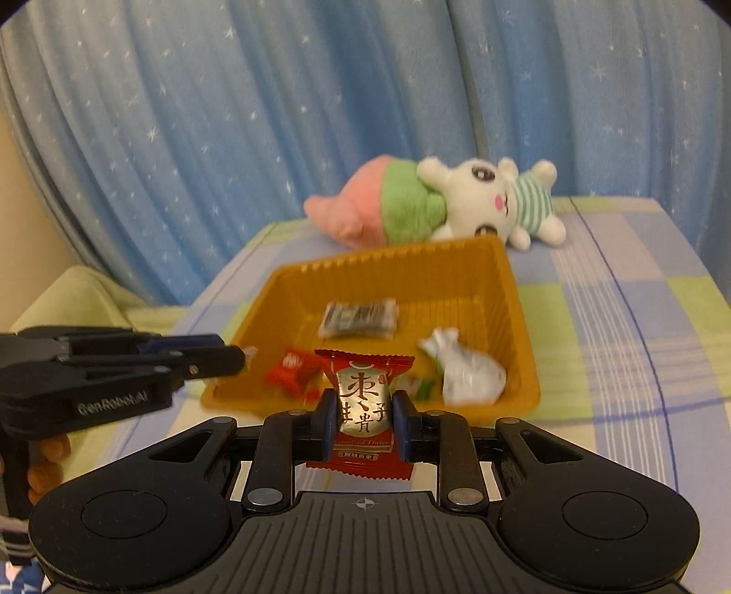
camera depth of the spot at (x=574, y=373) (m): 0.264
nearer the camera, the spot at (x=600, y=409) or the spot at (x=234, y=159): spot at (x=600, y=409)
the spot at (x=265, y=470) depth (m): 0.066
